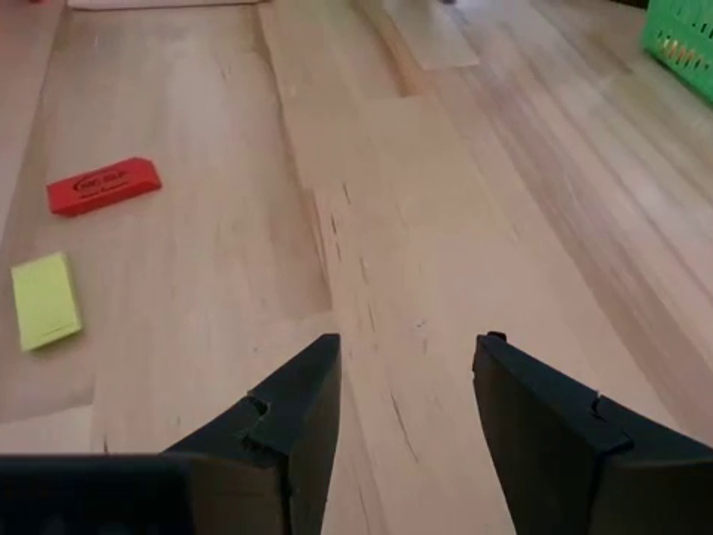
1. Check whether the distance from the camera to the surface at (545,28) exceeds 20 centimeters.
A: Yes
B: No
A
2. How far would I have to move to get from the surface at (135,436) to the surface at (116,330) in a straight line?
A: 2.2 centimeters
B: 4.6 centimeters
B
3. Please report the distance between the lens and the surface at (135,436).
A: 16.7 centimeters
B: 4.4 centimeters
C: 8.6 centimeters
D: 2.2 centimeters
A
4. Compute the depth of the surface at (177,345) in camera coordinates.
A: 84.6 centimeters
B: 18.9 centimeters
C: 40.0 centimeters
B
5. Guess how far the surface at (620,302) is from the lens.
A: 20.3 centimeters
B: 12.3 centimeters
A
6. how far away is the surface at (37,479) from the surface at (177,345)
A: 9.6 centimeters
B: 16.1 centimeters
B
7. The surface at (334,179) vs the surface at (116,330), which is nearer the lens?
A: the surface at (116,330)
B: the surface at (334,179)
A
